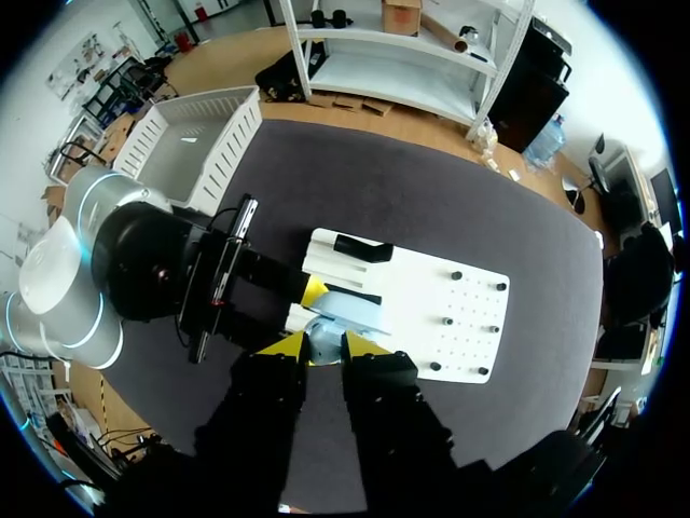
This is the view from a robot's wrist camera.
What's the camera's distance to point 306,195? Maybe 32.4 cm.
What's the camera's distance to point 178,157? Maybe 37.8 cm.
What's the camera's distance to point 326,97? Maybe 128.8 cm.
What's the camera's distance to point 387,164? Maybe 32.7 cm.
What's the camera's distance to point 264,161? Maybe 34.7 cm.
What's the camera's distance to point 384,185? Maybe 31.8 cm.
